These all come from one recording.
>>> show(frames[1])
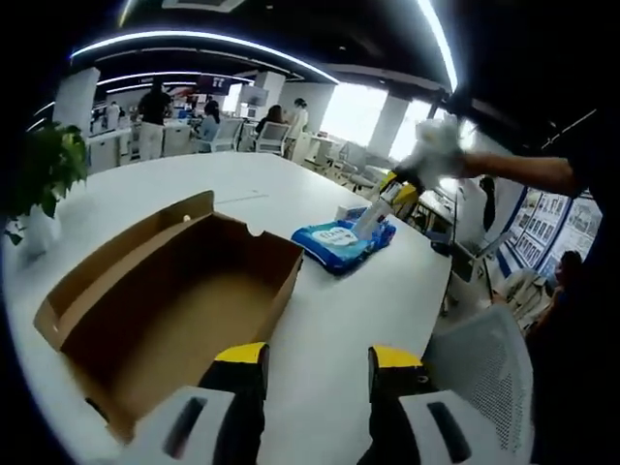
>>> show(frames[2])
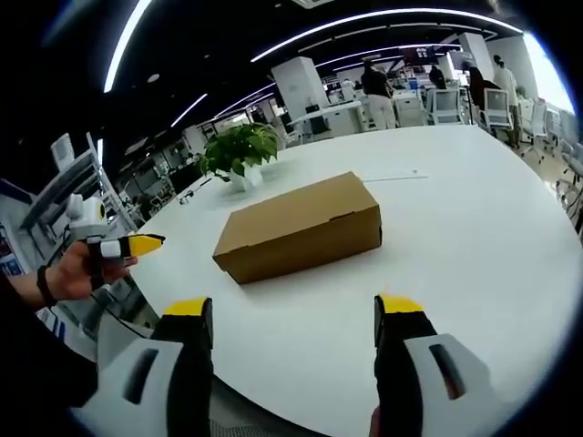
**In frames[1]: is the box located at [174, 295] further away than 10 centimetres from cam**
Yes.

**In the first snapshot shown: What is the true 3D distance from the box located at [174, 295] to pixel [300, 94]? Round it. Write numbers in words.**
Five hundred sixty-six centimetres.

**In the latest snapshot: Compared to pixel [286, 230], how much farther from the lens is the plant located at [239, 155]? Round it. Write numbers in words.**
Forty-one centimetres.

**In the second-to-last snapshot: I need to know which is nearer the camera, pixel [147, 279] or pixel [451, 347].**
Pixel [147, 279].

